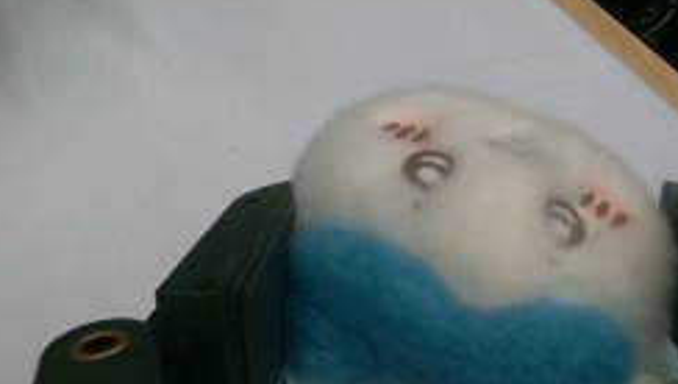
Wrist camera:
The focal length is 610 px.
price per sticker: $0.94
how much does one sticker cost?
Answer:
one sticker costs $0.94.
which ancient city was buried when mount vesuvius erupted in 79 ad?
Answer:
pompeii was buried by that eruption, along with nearby herculaneum.
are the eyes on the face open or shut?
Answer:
they look open.
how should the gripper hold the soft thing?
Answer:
squeeze it gently around its body, since it's soft and will squash easily.
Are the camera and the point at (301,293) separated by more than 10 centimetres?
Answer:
nope
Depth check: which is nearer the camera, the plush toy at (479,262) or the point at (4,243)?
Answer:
the plush toy at (479,262)
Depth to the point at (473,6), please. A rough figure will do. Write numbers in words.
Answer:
forty-three centimetres
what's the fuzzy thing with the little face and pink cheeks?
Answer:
a plush toy
